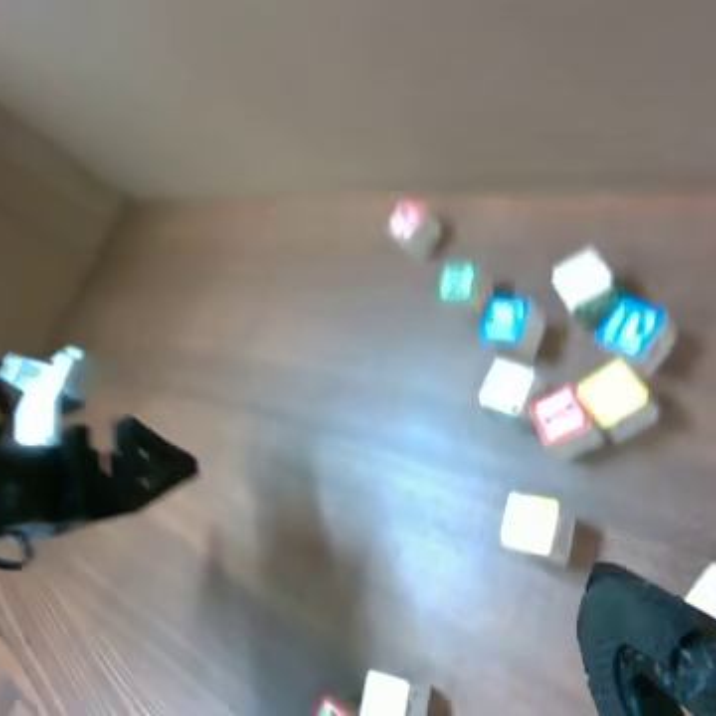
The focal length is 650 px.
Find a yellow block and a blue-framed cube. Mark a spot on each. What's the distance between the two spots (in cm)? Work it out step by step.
Yellow block: at (615, 398), depth: about 37.7 cm
Blue-framed cube: at (637, 335), depth: about 38.3 cm
Difference in the image plane: about 4.1 cm
Depth difference = 38.3 - 37.7 = 0.6 cm
Total distance = sqrt(difference in the image plane^2 + depth difference^2) = sqrt(4.1^2 + 0.6^2) = 4.1 cm
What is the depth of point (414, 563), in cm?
44.6
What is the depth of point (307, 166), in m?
0.655
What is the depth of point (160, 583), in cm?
60.0
